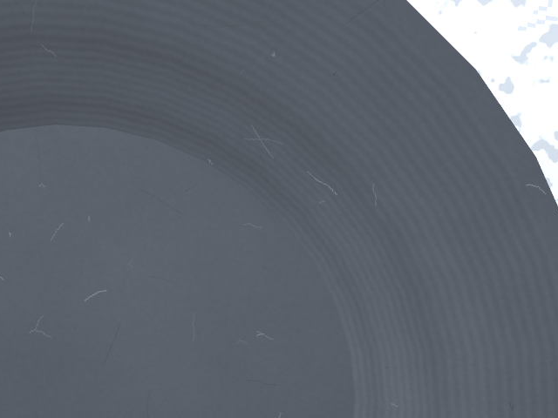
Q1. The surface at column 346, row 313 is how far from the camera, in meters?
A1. 0.111 meters

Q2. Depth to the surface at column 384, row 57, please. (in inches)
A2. 3.6 inches

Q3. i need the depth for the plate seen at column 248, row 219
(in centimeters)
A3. 11.0 centimeters

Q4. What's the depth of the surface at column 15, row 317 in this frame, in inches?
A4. 4.6 inches

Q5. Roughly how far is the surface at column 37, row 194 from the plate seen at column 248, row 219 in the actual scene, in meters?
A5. 0.036 meters

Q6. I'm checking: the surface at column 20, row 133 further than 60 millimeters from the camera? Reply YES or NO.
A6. YES

